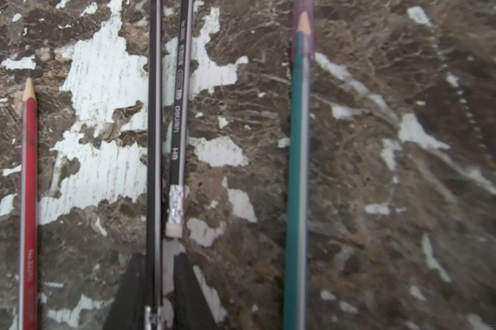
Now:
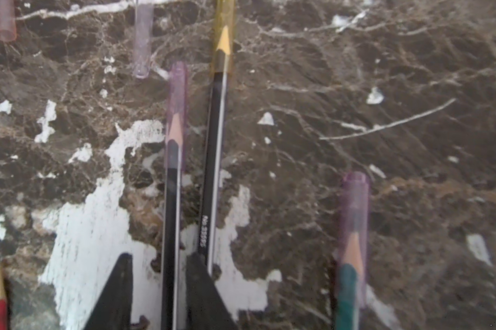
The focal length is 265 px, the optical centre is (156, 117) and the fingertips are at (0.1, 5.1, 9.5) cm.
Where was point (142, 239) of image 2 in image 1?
[136, 53]
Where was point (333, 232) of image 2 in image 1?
[289, 25]
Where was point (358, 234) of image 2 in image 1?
[306, 11]
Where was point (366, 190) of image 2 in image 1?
out of view
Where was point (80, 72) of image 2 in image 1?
out of view
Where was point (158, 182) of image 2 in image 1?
[147, 16]
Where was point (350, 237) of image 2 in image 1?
[301, 15]
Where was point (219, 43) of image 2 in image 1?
out of view
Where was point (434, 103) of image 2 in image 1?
out of view
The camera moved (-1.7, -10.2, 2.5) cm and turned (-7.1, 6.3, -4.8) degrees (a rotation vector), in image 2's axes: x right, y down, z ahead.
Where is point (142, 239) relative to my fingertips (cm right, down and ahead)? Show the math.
In image 1: (136, 53)
Lens distortion: small
Without the rotation = (136, 53) rotated by (7.1, -6.3, 4.8) degrees = (112, 13)
Disparity in y = 13 − 239 = -226 px
Pixels from centre = 13 − 117 = -104 px
Depth = (focal length × move down − pixels from centre × move ahead) / disparity = (265 × (-10.2) − (-104) × 2.5) / (-226) = (-2703 − (-260)) / (-226) = -2443 / (-226) = 10.8 cm
Right of the camera ≈ -0.5 cm
Down from the camera ≈ 4.6 cm
Offset = (right, down, depth) − fingertips = (-0.5, 4.6, 10.8) − (0.1, 5.1, 9.5) = (-0.6, -0.5, 1.3) cm
Between the fingers? maybe
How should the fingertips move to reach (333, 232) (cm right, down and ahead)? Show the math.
In image 1: (289, 25)
Lens distortion: small
Without the rotation = (289, 25) rotated by (7.1, -6.3, 4.8) degrees = (268, 3)
Disparity in y = 3 − 232 = -229 px
Pixels from centre = 3 − 117 = -114 px
Depth = (focal length × move down − pixels from centre × move ahead) / disparity = (265 × (-10.2) − (-114) × 2.5) / (-229) = (-2703 − (-285)) / (-229) = -2418 / (-229) = 10.6 cm
Right of the camera ≈ 7.1 cm
Down from the camera ≈ 4.3 cm
Offset = (right, down, depth) − fingertips = (7.1, 4.3, 10.6) − (0.1, 5.1, 9.5) = (7.0, -0.8, 1.1) cm
Between the fingers? no
